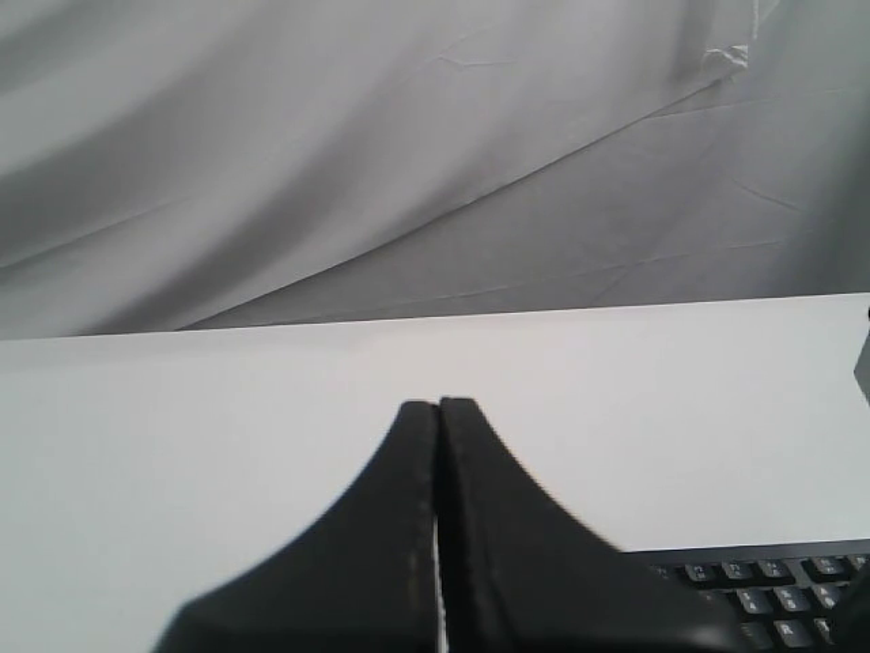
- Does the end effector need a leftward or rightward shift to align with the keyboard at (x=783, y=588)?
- right
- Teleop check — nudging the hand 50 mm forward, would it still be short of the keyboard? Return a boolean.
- true
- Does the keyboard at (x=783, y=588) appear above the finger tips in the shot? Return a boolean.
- false
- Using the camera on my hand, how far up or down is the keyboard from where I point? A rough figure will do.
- down 98 mm
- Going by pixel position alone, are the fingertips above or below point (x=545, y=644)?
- above
